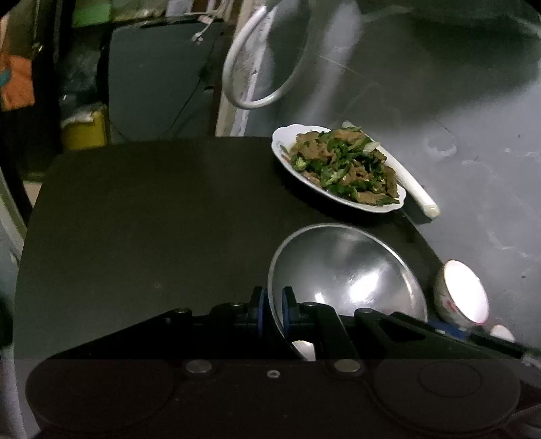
Which object lies further away from the lens, the steel bowl at (348, 273) or the white leek stalk at (414, 189)? Answer in a sentence.
The white leek stalk is further.
Which object lies further away from the lens, the dark table at (151, 220) or the surface at (155, 89)? Answer in a sentence.
The surface at (155, 89) is further.
Which object lies further away from the lens, the surface at (163, 216) or the surface at (421, 73)? Answer in a sentence.
The surface at (421, 73) is further.
Which object lies further away from the lens, the surface at (95, 310) or the surface at (352, 50)? Answer in a sentence.
The surface at (352, 50) is further.
Which object lies further away from the lens, the surface at (230, 85) or the surface at (256, 196)? Answer in a sentence.
The surface at (230, 85) is further.
How far are the white leek stalk at (414, 189) and the steel bowl at (348, 273) from each other? Tell me briefly.
~20.2 centimeters
